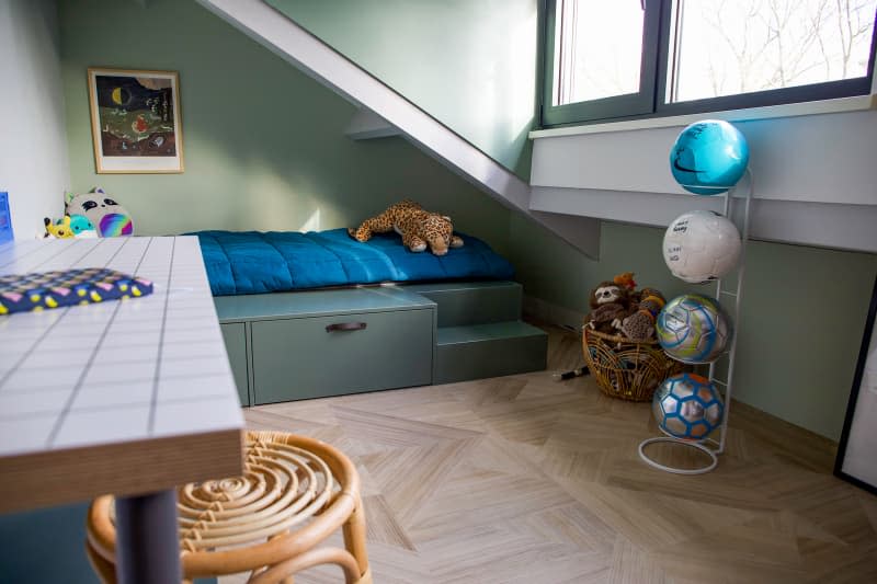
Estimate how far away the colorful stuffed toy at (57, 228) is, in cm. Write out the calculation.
Endpoints: (44, 233), (74, 233)
Real span: about 10.8 cm
Span in the image = 74 - 44 = 30 px
Focal length: about 620 px
Depth = focal length * real span / span in the image = 620 * 10.8 / 30 = 223.2 cm
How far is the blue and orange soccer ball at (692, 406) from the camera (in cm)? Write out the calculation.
Endpoints: (652, 406), (724, 406)
Real span: about 24.0 cm
Span in the image = 724 - 652 = 72 px
Depth = focal length * real span / span in the image = 620 * 24.0 / 72 = 206.7 cm
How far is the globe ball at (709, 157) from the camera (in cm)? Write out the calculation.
Endpoints: (669, 157), (749, 157)
Real span: about 23.3 cm
Span in the image = 749 - 669 = 80 px
Depth = focal length * real span / span in the image = 620 * 23.3 / 80 = 180.6 cm
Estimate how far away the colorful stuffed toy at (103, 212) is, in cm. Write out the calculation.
Endpoints: (67, 193), (129, 235)
Real span: about 40.3 cm
Span in the image = sqrt((129 - 67)^2 + (235 - 193)^2) = 75 px
Depth = focal length * real span / span in the image = 620 * 40.3 / 75 = 333.1 cm
